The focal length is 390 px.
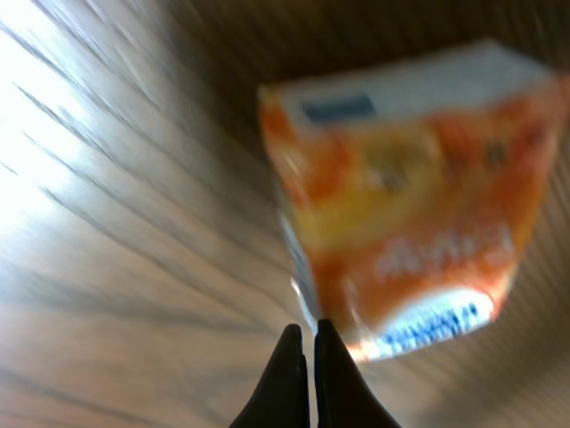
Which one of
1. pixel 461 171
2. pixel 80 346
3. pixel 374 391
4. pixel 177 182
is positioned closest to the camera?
pixel 461 171

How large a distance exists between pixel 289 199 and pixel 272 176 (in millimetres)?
23

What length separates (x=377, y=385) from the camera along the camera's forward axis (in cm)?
19.0

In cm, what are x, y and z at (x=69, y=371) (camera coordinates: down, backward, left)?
(5.3, -13.1, 7.2)

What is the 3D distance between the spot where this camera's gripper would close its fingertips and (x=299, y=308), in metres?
0.04

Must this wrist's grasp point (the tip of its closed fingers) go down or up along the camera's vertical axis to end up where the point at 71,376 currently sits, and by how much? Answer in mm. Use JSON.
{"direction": "down", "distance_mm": 20}

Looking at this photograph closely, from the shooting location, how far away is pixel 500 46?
8.3 centimetres

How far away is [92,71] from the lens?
7.3cm

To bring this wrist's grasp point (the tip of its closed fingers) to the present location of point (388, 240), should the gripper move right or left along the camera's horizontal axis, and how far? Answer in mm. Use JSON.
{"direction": "right", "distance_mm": 17}

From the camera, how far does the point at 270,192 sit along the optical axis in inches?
3.90

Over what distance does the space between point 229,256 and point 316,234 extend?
0.04 metres

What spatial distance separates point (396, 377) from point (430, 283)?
124 millimetres

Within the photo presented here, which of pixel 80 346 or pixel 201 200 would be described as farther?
pixel 80 346

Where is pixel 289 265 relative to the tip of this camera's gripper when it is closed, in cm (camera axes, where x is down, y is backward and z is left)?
(-1.9, -2.4, 0.2)

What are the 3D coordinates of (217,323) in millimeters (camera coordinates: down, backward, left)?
(37, -130, 22)

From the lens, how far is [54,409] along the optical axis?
14.3 centimetres

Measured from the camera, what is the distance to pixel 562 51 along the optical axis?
89mm

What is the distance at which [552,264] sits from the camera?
0.498ft

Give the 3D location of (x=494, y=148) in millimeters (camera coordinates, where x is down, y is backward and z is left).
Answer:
(-12, -69, -39)

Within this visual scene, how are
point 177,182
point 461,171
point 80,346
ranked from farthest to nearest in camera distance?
point 80,346 → point 177,182 → point 461,171

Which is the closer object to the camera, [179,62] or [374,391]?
[179,62]

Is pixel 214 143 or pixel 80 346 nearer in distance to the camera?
pixel 214 143

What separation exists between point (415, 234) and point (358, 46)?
4.0 cm

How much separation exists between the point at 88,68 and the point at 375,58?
5.6cm

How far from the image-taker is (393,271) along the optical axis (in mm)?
81

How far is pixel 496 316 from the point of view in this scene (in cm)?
17.1
